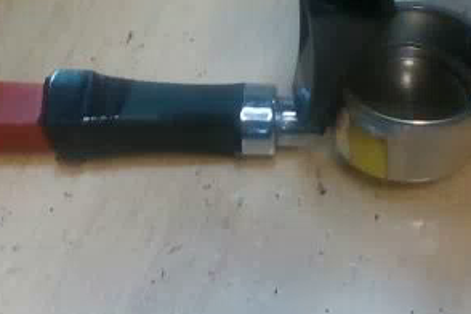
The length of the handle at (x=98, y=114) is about 6.9 centimetres.
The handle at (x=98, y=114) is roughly 2.6 centimetres across.
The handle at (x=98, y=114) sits 33.8 centimetres from the camera.
